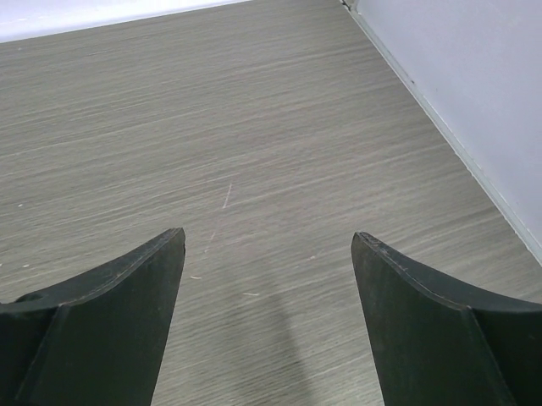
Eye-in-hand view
How far from the camera would you say the surface at <128, 187> is?
1. 31.5 cm 2. 75.4 cm 3. 116.7 cm 4. 48.7 cm
Answer: 1
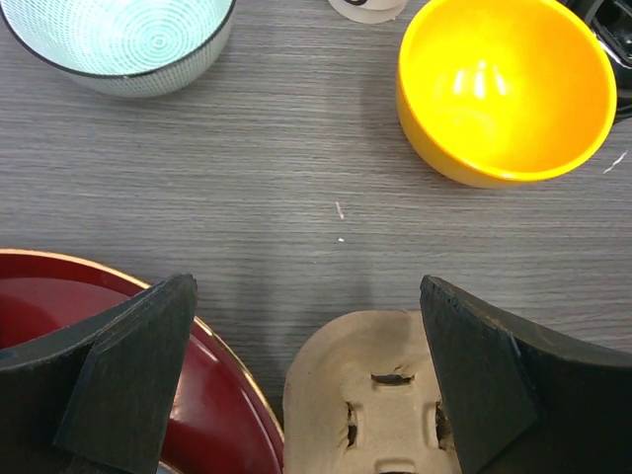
How far from the camera would you say the surface at <388, 69> is?
1. 36.3 cm 2. 25.5 cm
Answer: 2
